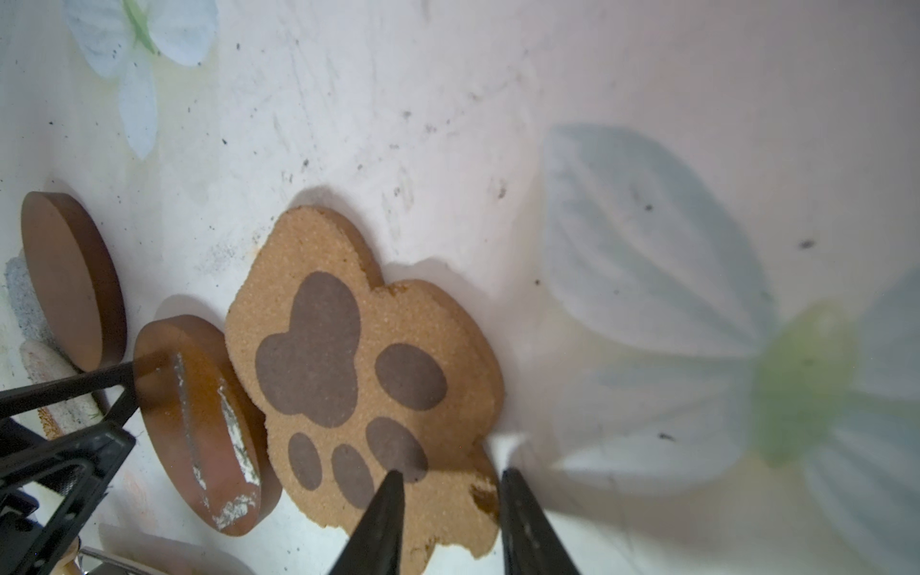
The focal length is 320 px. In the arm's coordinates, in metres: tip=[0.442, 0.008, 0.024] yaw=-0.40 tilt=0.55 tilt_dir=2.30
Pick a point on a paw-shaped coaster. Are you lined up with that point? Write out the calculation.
Paw-shaped coaster: pixel (365, 364)
Going straight down, the gripper lands at: (452, 481)
Gap right in the picture ≈ -0.031 m
Gap up in the picture ≈ 0.029 m
Picture right, in the arm's axes = (cos(yaw), sin(yaw)) = (cos(-0.40), sin(-0.40)) = (0.921, -0.389)
Picture up, in the arm's axes = (-sin(yaw), cos(yaw)) = (0.389, 0.921)
Move = gap right * picture right + gap up * picture up = -0.031 * (0.921, -0.389) + 0.029 * (0.389, 0.921) = (-0.017, 0.039) m
Goal = tip + move = (0.442, 0.008) + (-0.017, 0.039) = (0.425, 0.047) m
Distance to move = sqrt((-0.017)^2 + 0.039^2) = 0.043 m
Lined up (within 0.02 m)? 0.043 >= 0.02, so no
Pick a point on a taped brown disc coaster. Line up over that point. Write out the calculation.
Taped brown disc coaster: pixel (202, 420)
Going straight down, the gripper lands at: (452, 481)
Gap right in the picture ≈ -0.130 m
Gap up in the picture ≈ -0.015 m (measured parallel to the ground, though from here the point appears above the landing spot)
Picture right, in the arm's axes = (cos(yaw), sin(yaw)) = (cos(-0.40), sin(-0.40)) = (0.921, -0.389)
Picture up, in the arm's axes = (-sin(yaw), cos(yaw)) = (0.389, 0.921)
Move = gap right * picture right + gap up * picture up = -0.130 * (0.921, -0.389) + (-0.015) * (0.389, 0.921) = (-0.126, 0.037) m
Goal = tip + move = (0.442, 0.008) + (-0.126, 0.037) = (0.316, 0.045) m
Distance to move = sqrt((-0.126)^2 + 0.037^2) = 0.131 m
Lined up to begin with (within 0.02 m)? 0.131 >= 0.02, so no
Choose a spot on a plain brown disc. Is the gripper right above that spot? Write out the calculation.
Plain brown disc: pixel (72, 270)
Going straight down, the gripper lands at: (452, 481)
Gap right in the picture ≈ -0.248 m
Gap up in the picture ≈ 0.046 m
Picture right, in the arm's axes = (cos(yaw), sin(yaw)) = (cos(-0.40), sin(-0.40)) = (0.921, -0.389)
Picture up, in the arm's axes = (-sin(yaw), cos(yaw)) = (0.389, 0.921)
Move = gap right * picture right + gap up * picture up = -0.248 * (0.921, -0.389) + 0.046 * (0.389, 0.921) = (-0.211, 0.139) m
Goal = tip + move = (0.442, 0.008) + (-0.211, 0.139) = (0.231, 0.147) m
Distance to move = sqrt((-0.211)^2 + 0.139^2) = 0.253 m
Lined up (within 0.02 m)? 0.253 >= 0.02, so no
